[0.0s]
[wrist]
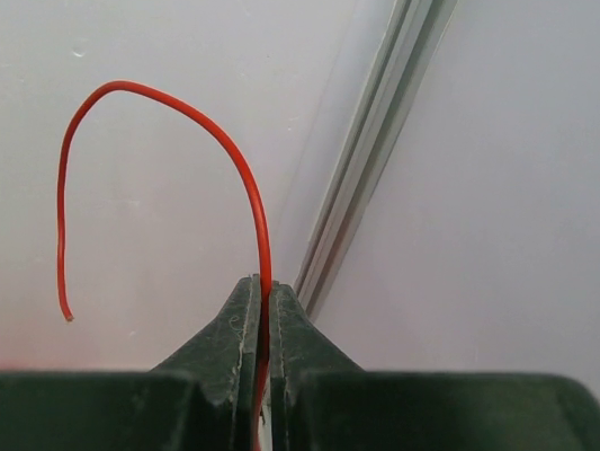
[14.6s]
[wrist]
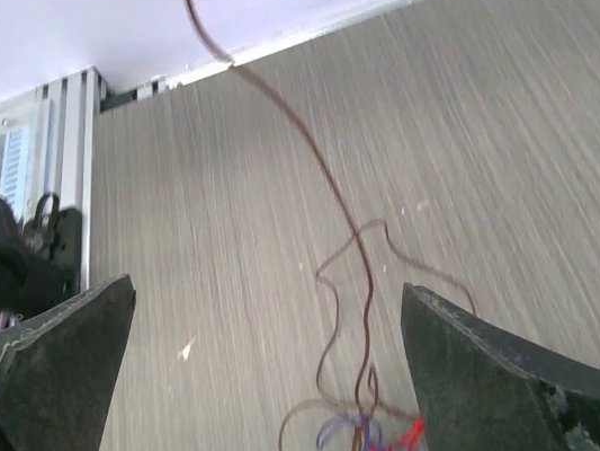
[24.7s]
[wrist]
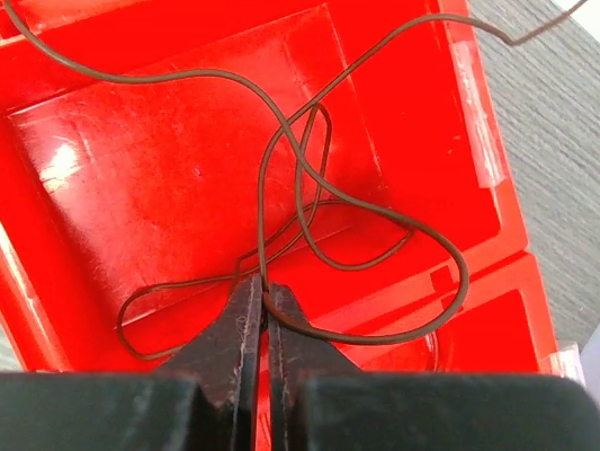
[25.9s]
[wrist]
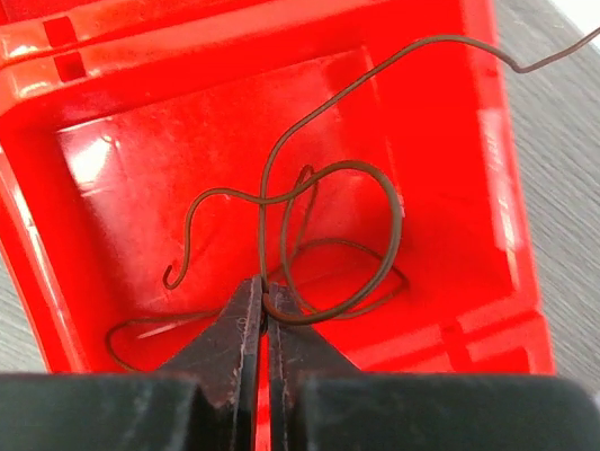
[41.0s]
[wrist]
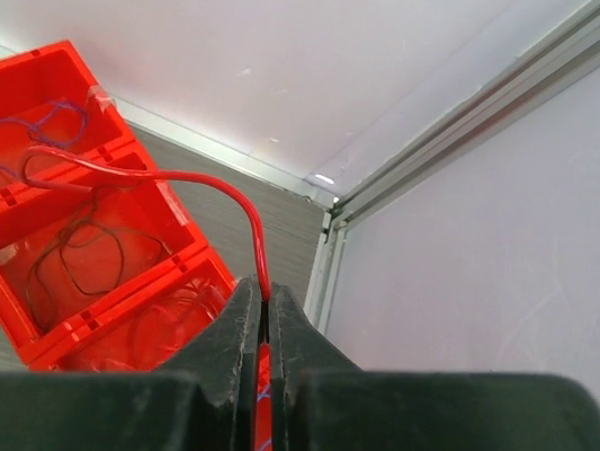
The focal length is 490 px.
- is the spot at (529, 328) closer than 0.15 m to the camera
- No
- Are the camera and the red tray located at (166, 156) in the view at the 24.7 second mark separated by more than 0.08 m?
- Yes
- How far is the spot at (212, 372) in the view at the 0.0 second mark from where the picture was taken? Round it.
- 0.08 m, roughly.
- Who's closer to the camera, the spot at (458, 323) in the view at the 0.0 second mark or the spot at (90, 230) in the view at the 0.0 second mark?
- The spot at (458, 323) in the view at the 0.0 second mark is closest.
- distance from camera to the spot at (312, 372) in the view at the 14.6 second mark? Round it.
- About 0.39 m.
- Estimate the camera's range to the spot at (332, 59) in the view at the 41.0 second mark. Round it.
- Roughly 0.44 m.
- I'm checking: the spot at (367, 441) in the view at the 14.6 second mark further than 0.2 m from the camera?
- Yes
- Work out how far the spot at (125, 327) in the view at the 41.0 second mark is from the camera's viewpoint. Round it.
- The spot at (125, 327) in the view at the 41.0 second mark sits about 0.45 m away.
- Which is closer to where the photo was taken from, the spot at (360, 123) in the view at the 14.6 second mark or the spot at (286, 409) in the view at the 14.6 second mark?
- The spot at (286, 409) in the view at the 14.6 second mark sits closer.
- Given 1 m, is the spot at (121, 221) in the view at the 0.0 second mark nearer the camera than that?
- Yes
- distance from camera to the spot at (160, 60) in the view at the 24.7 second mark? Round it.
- 0.20 m.
